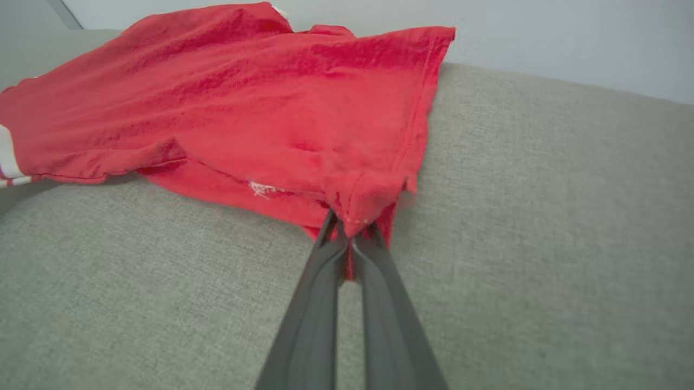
the spot at [105, 370] compared to the spot at [486, 78], nearer - the spot at [105, 370]
spatial distance the spot at [297, 194] to the spot at [353, 302] - 6.7 centimetres
the spot at [502, 369] distance from viewpoint - 11.8 centimetres
sensor-to-spot at [374, 17] distance - 41.7 centimetres
the spot at [434, 332] observed depth - 12.6 centimetres
measured depth of the spot at [297, 194] - 15.5 centimetres
